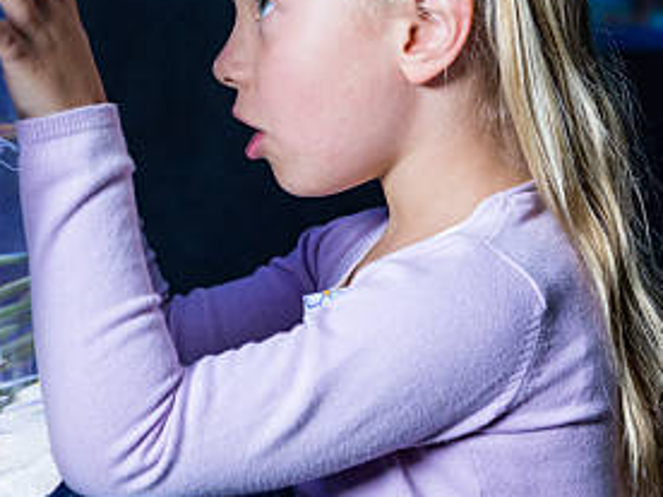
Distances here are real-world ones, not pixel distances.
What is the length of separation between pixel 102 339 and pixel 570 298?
12.4 inches

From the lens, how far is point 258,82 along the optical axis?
90cm

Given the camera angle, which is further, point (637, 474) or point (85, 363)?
point (637, 474)

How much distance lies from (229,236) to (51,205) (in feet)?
1.68

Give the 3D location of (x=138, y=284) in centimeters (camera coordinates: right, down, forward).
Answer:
(-11, 2, 79)

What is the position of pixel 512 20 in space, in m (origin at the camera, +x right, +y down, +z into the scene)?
(0.12, -0.16, 0.91)

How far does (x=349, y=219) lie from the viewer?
1.13m

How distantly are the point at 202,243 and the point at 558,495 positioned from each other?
0.50 metres

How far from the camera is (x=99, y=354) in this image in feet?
2.52

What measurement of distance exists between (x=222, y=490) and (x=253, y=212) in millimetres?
556

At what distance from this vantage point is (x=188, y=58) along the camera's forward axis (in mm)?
1237

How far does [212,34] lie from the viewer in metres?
1.24

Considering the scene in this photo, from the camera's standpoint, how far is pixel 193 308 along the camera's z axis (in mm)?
1059

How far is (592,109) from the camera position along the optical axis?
96 cm

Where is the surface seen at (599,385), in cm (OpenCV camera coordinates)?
(18, 9, 91)

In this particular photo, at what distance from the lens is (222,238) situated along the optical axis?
1285 mm

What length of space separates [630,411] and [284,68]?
339mm

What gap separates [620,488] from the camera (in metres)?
0.96

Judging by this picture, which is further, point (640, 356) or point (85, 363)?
point (640, 356)

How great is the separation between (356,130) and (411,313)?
162 mm

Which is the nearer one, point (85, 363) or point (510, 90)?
point (85, 363)
